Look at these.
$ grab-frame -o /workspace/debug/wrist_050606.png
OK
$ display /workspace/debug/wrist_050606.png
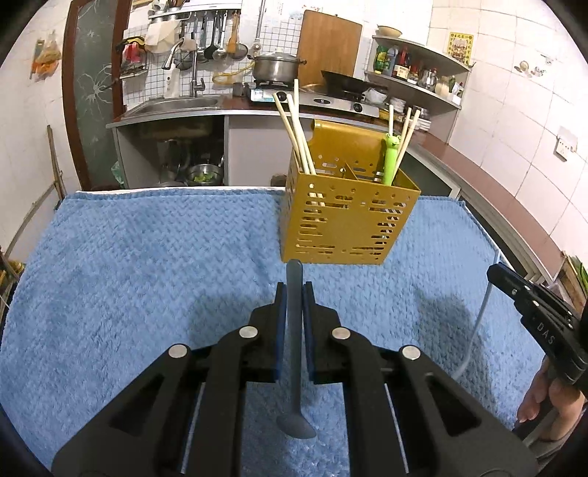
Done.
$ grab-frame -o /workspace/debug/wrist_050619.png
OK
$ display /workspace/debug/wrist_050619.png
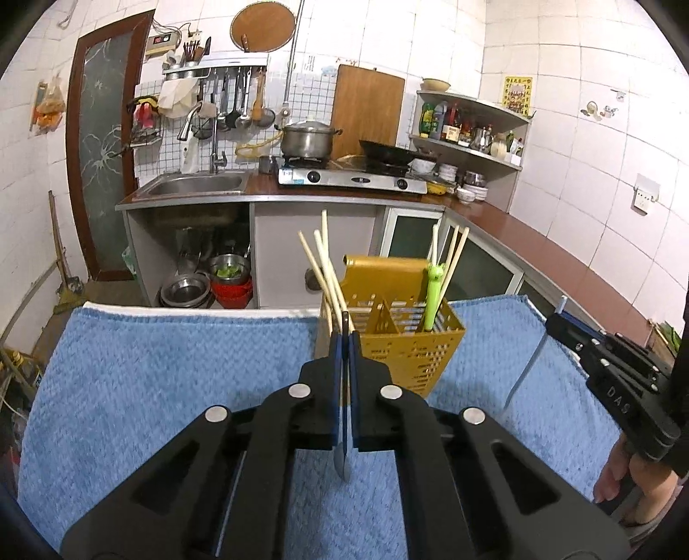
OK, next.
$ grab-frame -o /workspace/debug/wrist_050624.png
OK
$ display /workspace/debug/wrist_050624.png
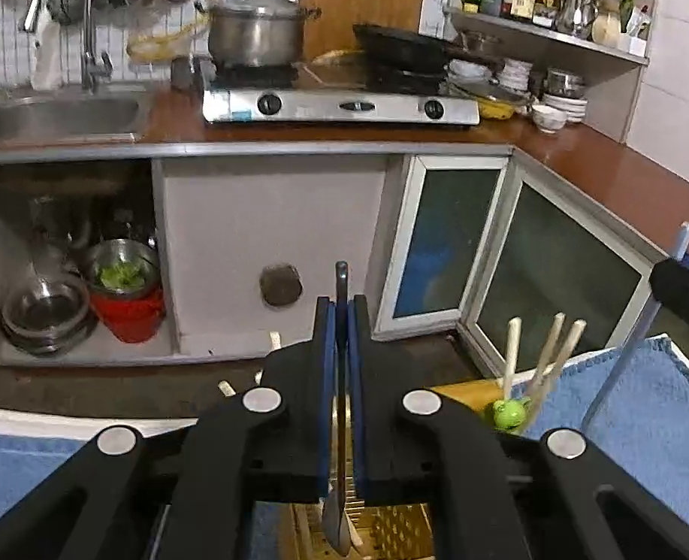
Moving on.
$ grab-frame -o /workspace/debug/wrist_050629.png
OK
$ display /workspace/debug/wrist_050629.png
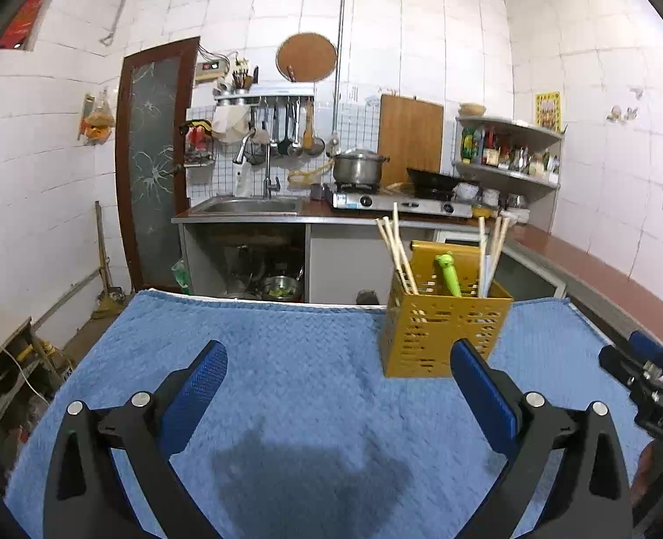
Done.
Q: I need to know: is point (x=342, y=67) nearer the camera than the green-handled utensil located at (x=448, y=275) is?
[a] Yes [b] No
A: [b] No
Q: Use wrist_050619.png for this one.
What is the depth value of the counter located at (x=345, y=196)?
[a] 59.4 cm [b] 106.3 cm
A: [b] 106.3 cm
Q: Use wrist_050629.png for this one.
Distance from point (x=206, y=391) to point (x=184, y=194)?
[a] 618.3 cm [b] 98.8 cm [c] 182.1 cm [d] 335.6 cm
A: [c] 182.1 cm
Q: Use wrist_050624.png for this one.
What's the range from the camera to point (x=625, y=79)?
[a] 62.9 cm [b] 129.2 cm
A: [b] 129.2 cm
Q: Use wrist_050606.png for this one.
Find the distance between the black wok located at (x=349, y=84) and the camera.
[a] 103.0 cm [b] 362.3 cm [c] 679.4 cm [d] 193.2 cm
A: [a] 103.0 cm
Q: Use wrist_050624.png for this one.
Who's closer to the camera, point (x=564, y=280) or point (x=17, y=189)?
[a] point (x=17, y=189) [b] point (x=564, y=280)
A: [a] point (x=17, y=189)
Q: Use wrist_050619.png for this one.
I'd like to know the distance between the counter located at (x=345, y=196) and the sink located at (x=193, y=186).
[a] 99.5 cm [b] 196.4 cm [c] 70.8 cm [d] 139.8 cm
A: [c] 70.8 cm
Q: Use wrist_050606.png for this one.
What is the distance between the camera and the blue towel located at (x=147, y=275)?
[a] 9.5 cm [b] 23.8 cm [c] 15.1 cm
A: [b] 23.8 cm
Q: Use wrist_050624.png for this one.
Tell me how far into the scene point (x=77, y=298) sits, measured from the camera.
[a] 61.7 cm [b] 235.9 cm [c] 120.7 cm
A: [c] 120.7 cm
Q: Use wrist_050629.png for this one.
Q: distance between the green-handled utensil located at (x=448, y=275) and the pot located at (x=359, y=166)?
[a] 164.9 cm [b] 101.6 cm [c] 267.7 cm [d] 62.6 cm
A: [b] 101.6 cm
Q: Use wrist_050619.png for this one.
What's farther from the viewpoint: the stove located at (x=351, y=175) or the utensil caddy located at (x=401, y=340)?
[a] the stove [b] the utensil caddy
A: [a] the stove
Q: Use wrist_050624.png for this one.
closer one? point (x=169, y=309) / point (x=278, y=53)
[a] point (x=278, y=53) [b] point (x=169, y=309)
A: [a] point (x=278, y=53)
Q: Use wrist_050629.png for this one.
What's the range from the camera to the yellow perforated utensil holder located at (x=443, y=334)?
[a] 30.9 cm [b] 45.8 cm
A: [a] 30.9 cm
